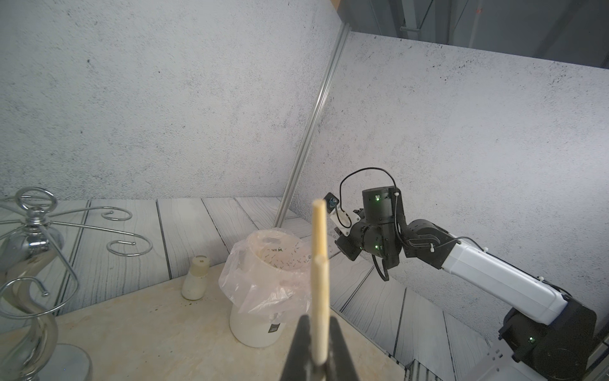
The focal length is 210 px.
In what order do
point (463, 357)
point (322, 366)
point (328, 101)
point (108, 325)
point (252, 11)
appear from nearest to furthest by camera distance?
point (322, 366), point (108, 325), point (252, 11), point (463, 357), point (328, 101)

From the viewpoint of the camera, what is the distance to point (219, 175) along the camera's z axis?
26.24 inches

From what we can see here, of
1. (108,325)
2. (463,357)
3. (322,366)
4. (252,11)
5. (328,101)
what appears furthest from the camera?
(328,101)

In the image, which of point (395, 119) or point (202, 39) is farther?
point (395, 119)

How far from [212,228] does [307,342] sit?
73.2cm

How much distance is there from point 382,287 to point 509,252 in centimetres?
38.9

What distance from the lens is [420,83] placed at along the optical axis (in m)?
0.69

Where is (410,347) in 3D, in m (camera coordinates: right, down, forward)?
(0.342, 0.468, 0.735)

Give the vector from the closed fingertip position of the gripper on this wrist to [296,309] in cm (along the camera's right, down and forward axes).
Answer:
(-3.4, 17.4, 37.9)

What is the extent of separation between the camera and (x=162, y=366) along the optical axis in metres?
0.45

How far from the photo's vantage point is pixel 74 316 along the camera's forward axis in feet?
1.52

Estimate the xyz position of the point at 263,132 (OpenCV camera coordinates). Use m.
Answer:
(-0.168, -0.225, 0.737)

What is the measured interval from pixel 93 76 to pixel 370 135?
2.405ft

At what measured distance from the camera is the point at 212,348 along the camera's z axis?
20.34 inches

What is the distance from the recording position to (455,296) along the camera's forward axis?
67.5cm

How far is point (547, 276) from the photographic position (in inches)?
22.17

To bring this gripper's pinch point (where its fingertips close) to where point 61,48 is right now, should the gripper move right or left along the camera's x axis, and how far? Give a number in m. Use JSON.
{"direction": "left", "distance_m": 0.396}

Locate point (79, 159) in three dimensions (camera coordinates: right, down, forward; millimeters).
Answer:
(-443, -77, 405)

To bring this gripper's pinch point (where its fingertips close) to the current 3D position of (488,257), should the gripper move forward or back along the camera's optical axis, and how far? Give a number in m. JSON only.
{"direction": "forward", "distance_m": 0.252}

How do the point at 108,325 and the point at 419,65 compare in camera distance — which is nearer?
the point at 108,325

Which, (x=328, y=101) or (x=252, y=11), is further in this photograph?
(x=328, y=101)

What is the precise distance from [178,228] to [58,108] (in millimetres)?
344

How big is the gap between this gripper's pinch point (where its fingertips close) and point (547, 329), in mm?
454

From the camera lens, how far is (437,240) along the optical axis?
349 mm

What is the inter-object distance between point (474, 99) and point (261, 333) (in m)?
0.85

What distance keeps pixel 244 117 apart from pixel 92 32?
0.34m

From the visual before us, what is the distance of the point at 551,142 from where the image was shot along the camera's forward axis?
548mm
